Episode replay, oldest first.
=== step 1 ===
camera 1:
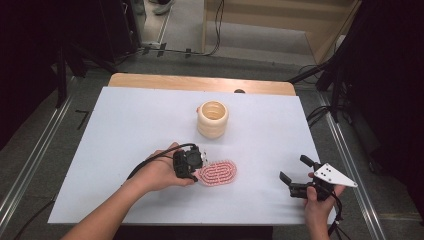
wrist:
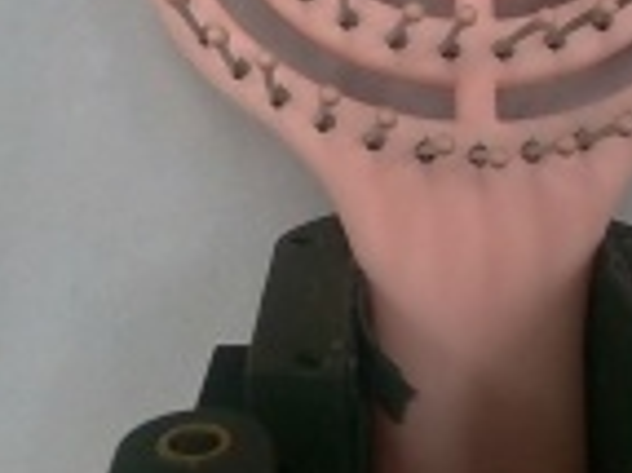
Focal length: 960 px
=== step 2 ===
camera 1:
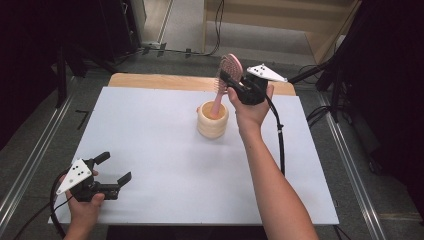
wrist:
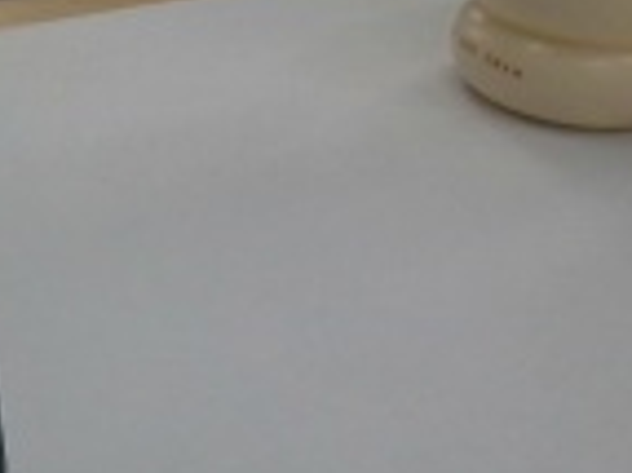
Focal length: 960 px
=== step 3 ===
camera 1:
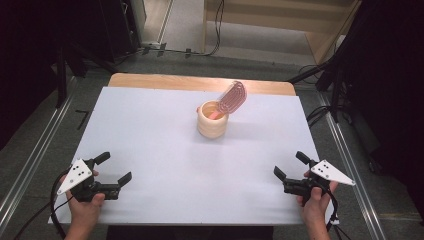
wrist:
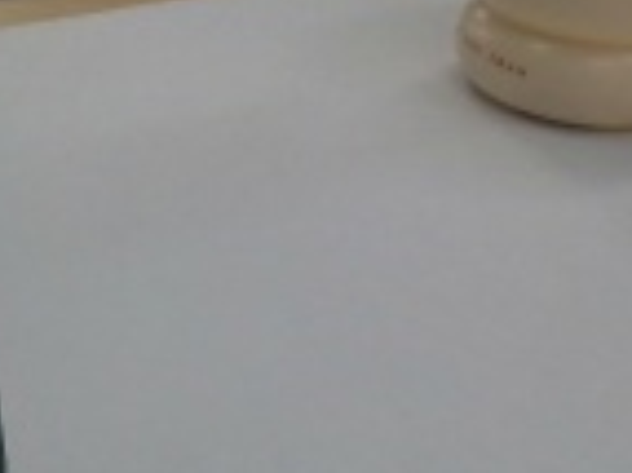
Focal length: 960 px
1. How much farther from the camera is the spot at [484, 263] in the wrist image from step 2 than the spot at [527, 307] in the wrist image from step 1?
19.3 centimetres
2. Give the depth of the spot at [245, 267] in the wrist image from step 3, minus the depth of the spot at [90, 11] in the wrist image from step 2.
-20.8 centimetres
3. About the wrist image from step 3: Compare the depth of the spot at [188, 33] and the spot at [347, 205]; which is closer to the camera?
the spot at [347, 205]
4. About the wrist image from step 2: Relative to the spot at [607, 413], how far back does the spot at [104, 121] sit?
12.9 centimetres
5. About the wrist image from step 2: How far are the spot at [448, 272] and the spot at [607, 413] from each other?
6.8 centimetres
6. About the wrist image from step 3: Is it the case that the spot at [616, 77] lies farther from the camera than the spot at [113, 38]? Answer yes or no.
no
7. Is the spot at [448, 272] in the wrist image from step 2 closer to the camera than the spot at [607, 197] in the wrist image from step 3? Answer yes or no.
yes
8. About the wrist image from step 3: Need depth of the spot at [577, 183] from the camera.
32.6 centimetres
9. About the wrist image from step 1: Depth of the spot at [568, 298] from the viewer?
8.8 centimetres
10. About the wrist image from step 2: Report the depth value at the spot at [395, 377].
23.3 centimetres
